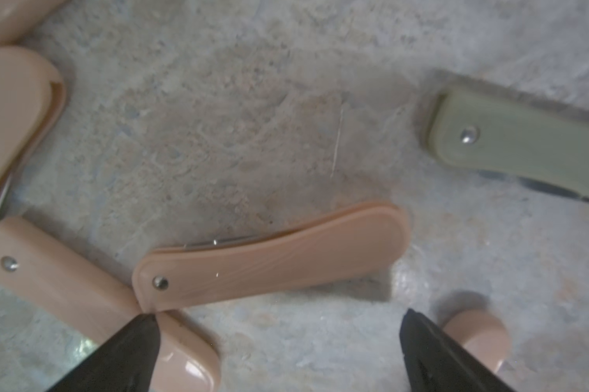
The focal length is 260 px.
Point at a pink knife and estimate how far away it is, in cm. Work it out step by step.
Location: (268, 264)
Edge pixels: (134, 290), (409, 228)
Apparent span = √((409 - 134)² + (290 - 228)²) = 282 px
Actual span ≈ 10.1 cm
Distance from the camera = focal length × actual span / apparent span = 260 × 10.1 / 282 = 9.3 cm
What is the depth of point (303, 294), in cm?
10.1
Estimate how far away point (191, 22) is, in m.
0.078
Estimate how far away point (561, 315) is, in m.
0.103
